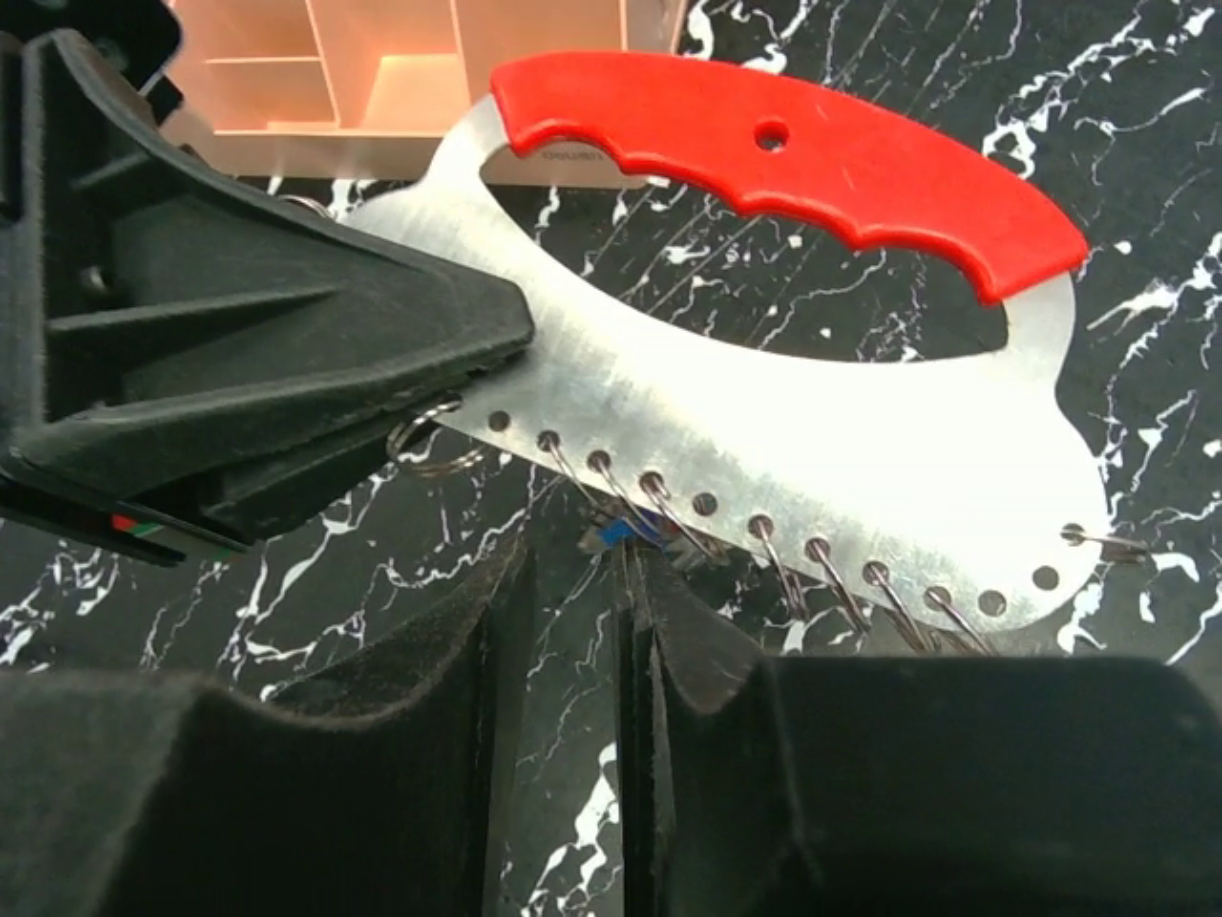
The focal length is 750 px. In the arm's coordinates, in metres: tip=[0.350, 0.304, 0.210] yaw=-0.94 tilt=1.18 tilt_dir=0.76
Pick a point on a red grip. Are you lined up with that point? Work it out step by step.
Red grip: at (850, 167)
Going straight down, the gripper lands at: (718, 619)
Gap right in the image: about 0.059 m
Gap up in the image: about 0.065 m
Image right, in the arm's axes = (cos(yaw), sin(yaw)) = (cos(-0.94), sin(-0.94)) = (0.590, -0.808)
Image up, in the arm's axes = (-sin(yaw), cos(yaw)) = (0.808, 0.590)
Move = gap right * image right + gap up * image up = 0.059 * (0.590, -0.808) + 0.065 * (0.808, 0.590) = (0.087, -0.009) m
Goal = tip + move = (0.350, 0.304) + (0.087, -0.009) = (0.437, 0.295) m
Distance to move = sqrt(0.087^2 + (-0.009)^2) = 0.087 m
Lined up (within 0.02 m)? 0.087 >= 0.02, so no
